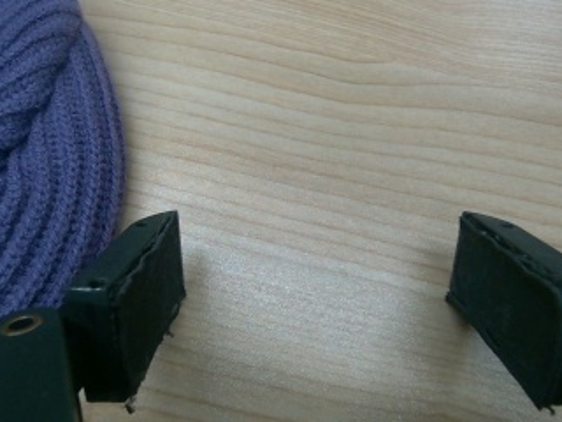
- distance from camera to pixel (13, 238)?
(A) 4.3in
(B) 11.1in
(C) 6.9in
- A
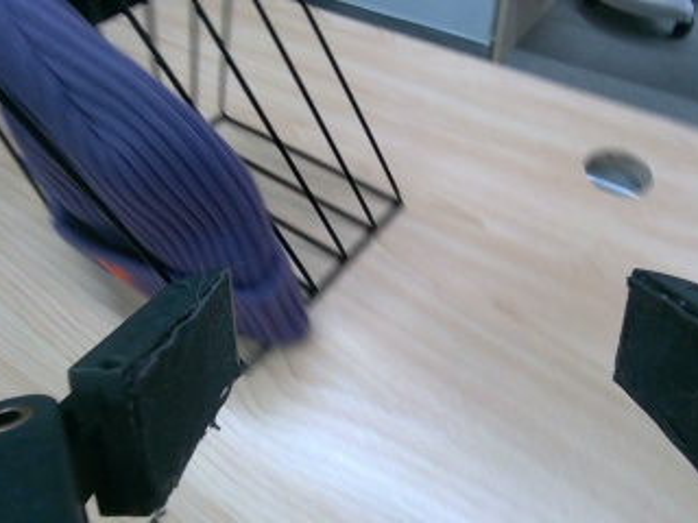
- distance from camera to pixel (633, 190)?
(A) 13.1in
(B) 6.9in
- A
